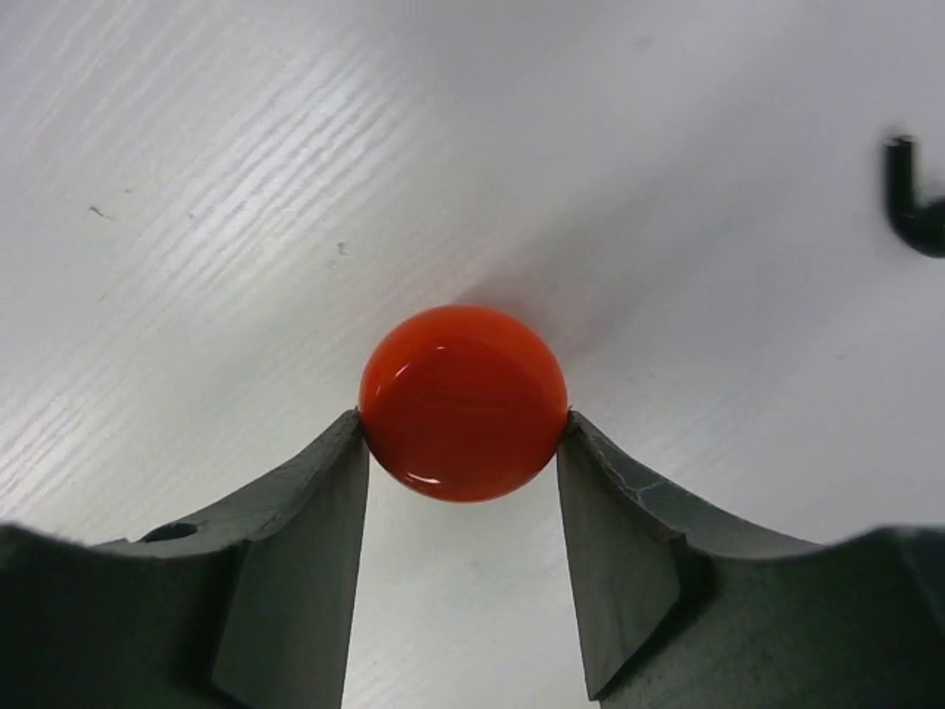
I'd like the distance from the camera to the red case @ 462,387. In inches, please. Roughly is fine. Depth: 5 inches.
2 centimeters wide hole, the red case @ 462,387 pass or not no
